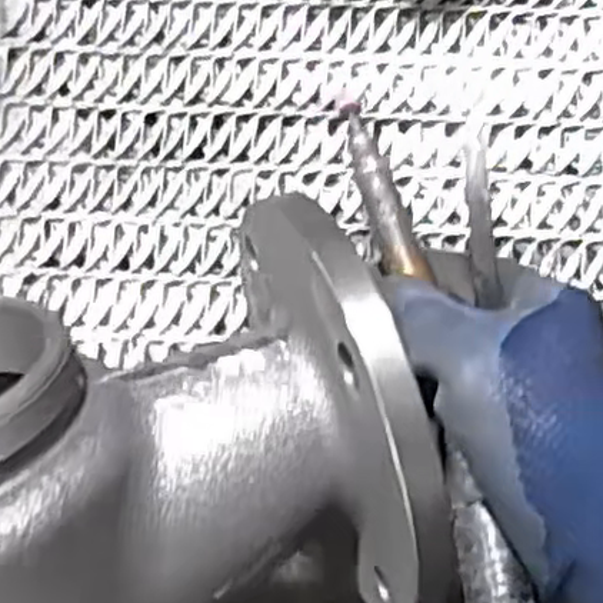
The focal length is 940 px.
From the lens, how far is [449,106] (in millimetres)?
481

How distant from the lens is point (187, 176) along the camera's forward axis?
1.643ft

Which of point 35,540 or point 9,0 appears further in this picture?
point 9,0

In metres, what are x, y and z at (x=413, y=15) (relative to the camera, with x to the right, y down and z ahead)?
(0.059, -0.150, 0.491)

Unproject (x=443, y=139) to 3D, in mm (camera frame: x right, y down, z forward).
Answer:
(74, -84, 479)

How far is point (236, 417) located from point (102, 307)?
0.611ft

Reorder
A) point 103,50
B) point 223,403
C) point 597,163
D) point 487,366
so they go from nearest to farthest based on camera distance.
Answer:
point 487,366 → point 223,403 → point 597,163 → point 103,50

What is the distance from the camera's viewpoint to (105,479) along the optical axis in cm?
31.0

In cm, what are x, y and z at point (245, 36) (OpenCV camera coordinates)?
(-2.8, -13.9, 50.5)

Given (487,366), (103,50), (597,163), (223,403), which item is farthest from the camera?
(103,50)

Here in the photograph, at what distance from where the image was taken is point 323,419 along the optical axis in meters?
0.338

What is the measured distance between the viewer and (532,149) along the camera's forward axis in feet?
1.547

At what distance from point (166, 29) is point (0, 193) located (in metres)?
0.121

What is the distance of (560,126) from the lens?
0.470 meters

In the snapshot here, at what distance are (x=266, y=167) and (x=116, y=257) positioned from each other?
0.090m

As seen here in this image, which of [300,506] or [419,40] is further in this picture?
[419,40]

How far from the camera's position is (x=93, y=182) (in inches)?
20.08

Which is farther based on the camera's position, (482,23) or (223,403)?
(482,23)

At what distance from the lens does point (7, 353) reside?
0.331 metres

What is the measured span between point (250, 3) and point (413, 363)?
28.1cm

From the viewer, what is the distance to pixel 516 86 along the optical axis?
476mm

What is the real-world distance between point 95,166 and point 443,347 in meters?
0.282

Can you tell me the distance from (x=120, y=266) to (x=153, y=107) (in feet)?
0.281
